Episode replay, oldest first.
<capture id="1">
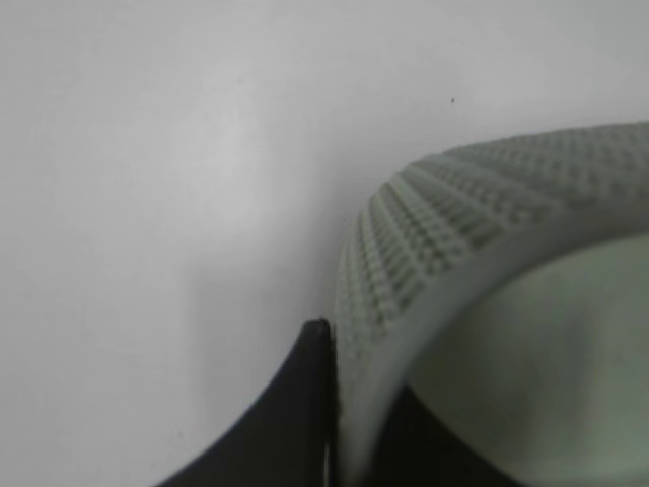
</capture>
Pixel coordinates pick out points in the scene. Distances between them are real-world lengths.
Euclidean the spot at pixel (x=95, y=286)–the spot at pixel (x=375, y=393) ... 161 millimeters.
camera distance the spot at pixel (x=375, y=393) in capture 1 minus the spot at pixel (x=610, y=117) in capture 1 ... -121 millimeters.
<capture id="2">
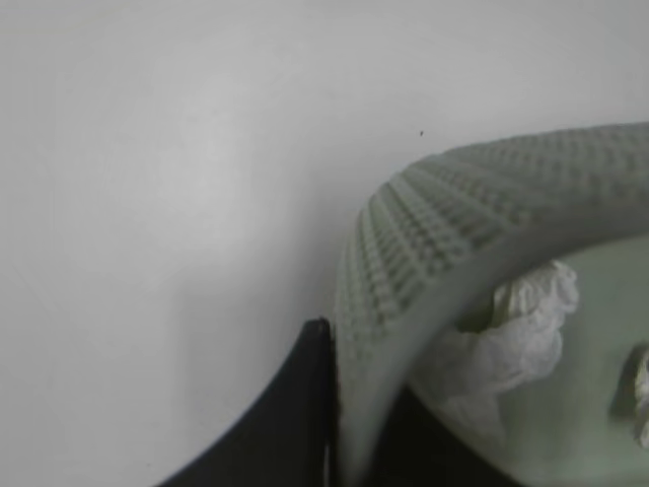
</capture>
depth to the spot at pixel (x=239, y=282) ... 211 millimeters.
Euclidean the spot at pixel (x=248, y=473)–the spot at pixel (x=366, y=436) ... 18 millimeters.
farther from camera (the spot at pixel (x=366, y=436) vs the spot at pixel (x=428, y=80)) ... The spot at pixel (x=428, y=80).
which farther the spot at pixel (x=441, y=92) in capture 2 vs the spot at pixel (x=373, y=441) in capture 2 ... The spot at pixel (x=441, y=92) in capture 2.
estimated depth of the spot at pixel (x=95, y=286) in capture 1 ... 208 millimeters.
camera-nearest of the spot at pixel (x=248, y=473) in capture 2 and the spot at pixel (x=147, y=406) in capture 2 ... The spot at pixel (x=248, y=473) in capture 2.
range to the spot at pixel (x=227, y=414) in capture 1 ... 217 millimeters.
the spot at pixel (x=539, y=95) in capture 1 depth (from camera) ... 204 millimeters.
